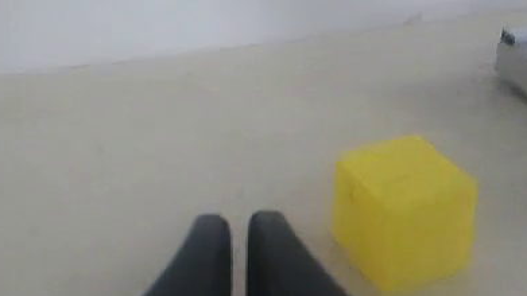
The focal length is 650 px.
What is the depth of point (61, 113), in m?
0.574
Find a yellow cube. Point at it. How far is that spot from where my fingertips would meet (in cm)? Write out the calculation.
Where the fingertips would meet: at (230, 262), depth ≈ 12.1 cm
Yellow cube: at (405, 201), depth ≈ 36.9 cm
Forward = object depth − fingertip depth = 36.9 − 12.1 = 24.8 cm
Right of the fingertips ≈ 9.9 cm
Down from the fingertips ≈ 2.3 cm
Straight-line distance = √(forward² + right² + down²) = √(24.8² + 9.9² + 2.3²) = 26.8 cm
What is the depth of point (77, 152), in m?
0.521
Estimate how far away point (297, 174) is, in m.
0.490
